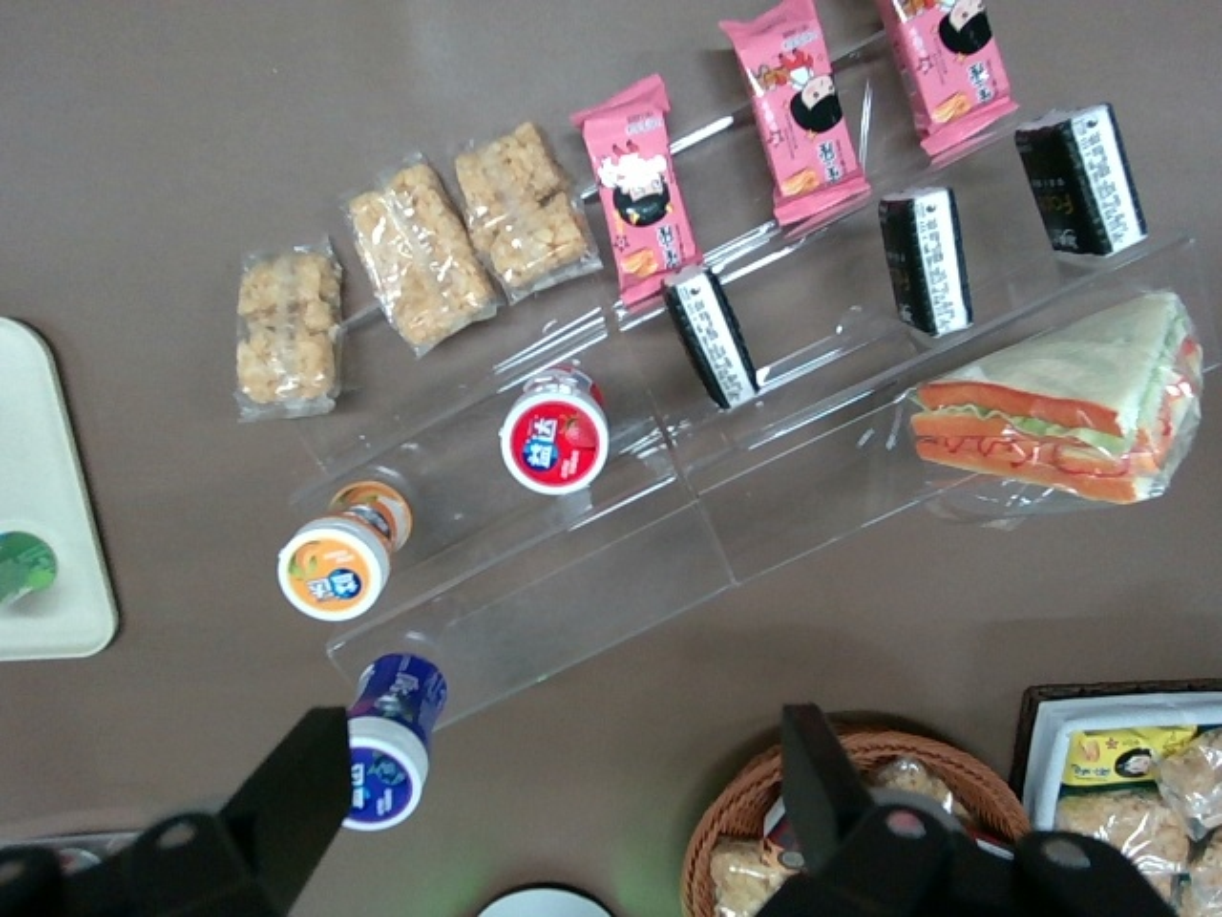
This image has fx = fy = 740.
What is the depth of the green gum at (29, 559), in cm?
54.9
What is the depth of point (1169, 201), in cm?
51.2
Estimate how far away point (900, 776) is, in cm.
59.4
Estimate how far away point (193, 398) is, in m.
0.53
